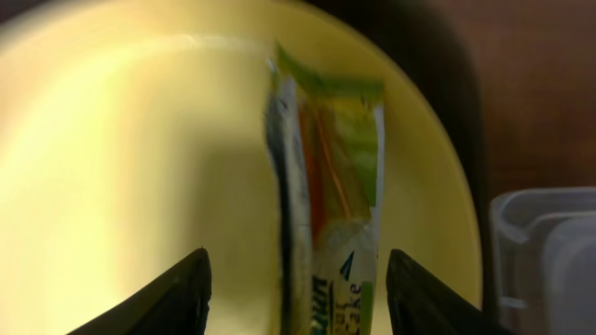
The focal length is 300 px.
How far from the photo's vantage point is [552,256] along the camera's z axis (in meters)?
0.124

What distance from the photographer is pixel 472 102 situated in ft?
0.459

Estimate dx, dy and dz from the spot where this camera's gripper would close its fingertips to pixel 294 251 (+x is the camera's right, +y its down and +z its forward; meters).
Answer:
(0.000, -0.005, 0.011)

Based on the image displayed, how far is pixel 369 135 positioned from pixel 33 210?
4.85 inches

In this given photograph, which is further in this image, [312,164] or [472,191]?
[472,191]

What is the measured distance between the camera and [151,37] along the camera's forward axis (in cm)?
11.1

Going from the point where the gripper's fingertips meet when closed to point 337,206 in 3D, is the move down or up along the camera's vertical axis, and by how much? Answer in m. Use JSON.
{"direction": "up", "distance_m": 0.020}

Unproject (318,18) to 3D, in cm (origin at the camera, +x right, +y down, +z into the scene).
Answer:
(0.9, -5.8, 11.8)

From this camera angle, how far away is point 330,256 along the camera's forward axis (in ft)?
0.353

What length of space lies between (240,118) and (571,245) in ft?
0.472

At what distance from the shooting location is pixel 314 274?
0.346 feet

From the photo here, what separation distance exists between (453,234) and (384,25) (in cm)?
9.6

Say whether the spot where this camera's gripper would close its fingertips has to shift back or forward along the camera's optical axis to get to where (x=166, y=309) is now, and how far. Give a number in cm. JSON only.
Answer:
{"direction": "back", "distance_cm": 2.1}

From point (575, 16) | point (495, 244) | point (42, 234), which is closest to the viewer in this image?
point (42, 234)

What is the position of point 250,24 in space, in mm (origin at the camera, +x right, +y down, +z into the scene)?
(-17, -54, 116)

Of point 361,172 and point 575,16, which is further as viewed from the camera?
point 575,16

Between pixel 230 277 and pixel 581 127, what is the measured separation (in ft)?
0.585

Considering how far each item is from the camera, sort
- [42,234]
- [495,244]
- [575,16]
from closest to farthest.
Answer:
1. [42,234]
2. [495,244]
3. [575,16]

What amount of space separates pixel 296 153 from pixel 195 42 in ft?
0.189

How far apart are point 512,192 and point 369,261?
8.0 centimetres

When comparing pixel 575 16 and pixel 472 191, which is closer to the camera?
pixel 472 191

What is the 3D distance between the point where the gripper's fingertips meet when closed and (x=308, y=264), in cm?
1.2

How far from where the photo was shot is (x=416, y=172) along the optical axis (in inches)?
4.74

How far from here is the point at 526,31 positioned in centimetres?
15.1

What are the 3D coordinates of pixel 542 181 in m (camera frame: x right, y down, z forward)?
(0.115, 0.007, 0.139)

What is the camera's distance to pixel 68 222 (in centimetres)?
10.7

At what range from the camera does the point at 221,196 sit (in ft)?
0.389
